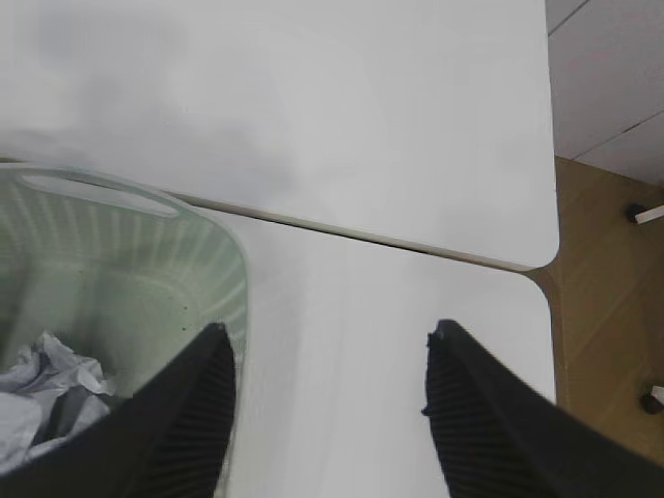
Please say distance from gripper finger tip until the waste paper at (42, 389). In cm, please. Tell me briefly.
The straight-line distance between the gripper tips and the waste paper at (42, 389) is 19 cm.
